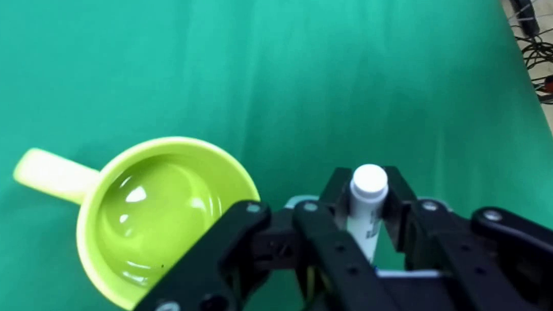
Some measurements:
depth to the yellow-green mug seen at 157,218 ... 10 in
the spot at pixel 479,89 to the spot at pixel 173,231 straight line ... 14 in
